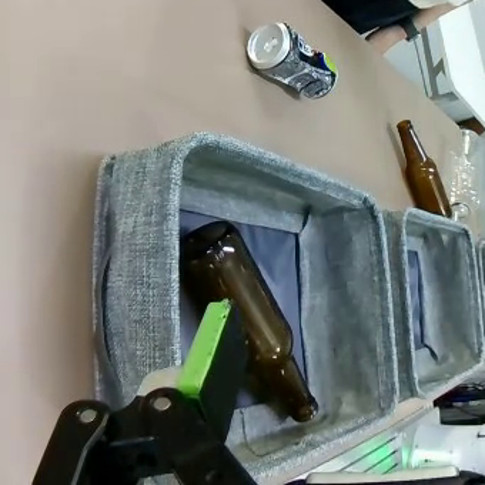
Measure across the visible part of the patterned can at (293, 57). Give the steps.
Actual size ≈ 4.9 cm
Edges: (276, 81), (305, 43)
Apparent size = √((305 − 276)² + (81 − 43)²) = 48 px
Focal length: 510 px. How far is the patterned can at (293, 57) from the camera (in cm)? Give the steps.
Depth = focal length × actual size / apparent size = 510 × 4.9 / 48 = 52.1 cm
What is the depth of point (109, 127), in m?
0.351
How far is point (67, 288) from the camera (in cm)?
29.2
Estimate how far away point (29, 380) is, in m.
0.251
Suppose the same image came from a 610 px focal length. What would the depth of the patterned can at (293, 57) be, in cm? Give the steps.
Depth = focal length × actual size / apparent size = 610 × 4.9 / 48 = 62.3 cm
